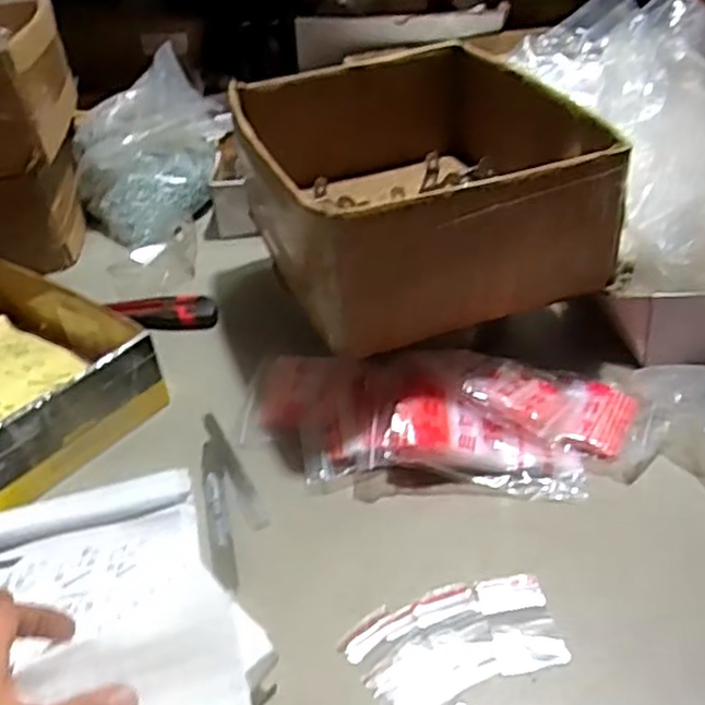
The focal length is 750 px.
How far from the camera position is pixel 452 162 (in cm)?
78.6

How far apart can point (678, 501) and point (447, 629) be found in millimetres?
187

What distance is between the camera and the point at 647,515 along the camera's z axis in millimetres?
506

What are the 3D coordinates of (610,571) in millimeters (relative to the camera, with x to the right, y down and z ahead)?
(164, 139, 478)

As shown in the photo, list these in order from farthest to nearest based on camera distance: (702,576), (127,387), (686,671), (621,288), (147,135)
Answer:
(147,135)
(621,288)
(127,387)
(702,576)
(686,671)

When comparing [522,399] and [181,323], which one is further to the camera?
[181,323]

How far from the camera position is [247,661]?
41.0cm

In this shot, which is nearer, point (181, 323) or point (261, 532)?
point (261, 532)

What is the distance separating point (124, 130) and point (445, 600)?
0.686m

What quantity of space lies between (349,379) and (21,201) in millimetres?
439

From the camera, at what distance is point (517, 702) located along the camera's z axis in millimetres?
413

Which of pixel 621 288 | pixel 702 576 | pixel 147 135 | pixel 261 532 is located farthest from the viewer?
pixel 147 135

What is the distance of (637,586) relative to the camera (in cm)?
46.5

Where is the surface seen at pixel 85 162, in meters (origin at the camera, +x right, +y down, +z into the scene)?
(-0.312, -0.222, 0.879)

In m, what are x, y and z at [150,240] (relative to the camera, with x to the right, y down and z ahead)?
(-0.233, -0.129, 0.867)

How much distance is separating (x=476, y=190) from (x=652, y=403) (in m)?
0.220

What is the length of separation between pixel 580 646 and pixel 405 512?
5.76 inches

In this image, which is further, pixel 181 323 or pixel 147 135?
pixel 147 135

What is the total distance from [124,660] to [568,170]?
0.414m

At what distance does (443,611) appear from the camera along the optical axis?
18.20 inches

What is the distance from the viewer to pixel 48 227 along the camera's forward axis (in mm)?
817

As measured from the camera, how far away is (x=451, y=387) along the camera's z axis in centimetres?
58.0

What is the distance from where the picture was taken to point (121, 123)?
0.902 meters
